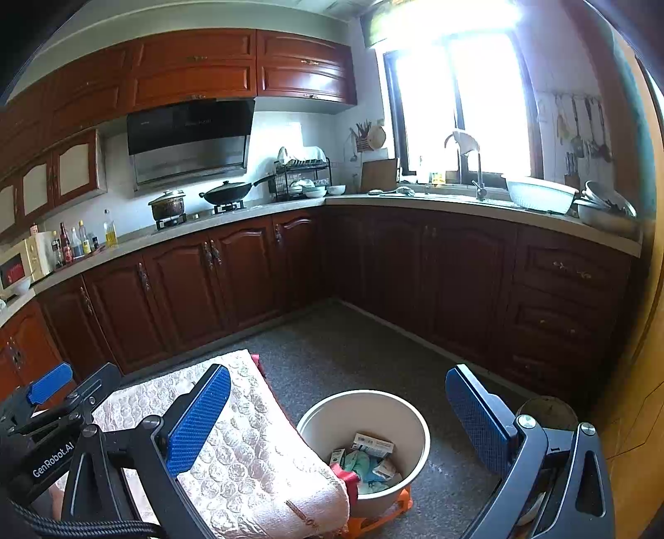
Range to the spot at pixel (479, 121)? 46 in
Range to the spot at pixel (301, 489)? 10 in
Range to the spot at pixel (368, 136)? 71 in
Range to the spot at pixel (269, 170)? 75 in
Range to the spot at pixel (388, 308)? 61 in
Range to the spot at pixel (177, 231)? 46 in
